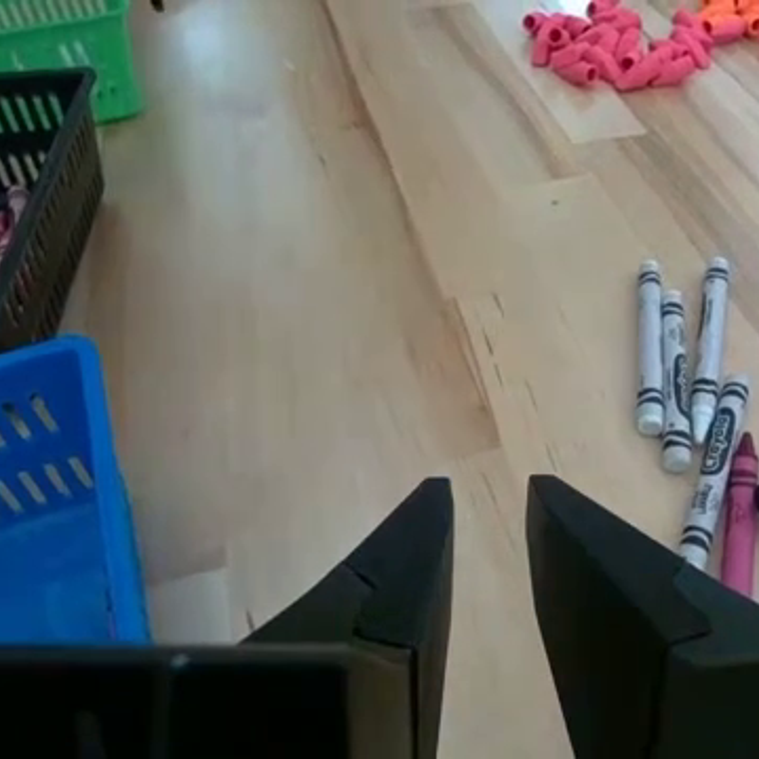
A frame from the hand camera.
What's the spacing between the jaw tips and the crayons located at (686,361)? Round it.
Approx. 16 cm.

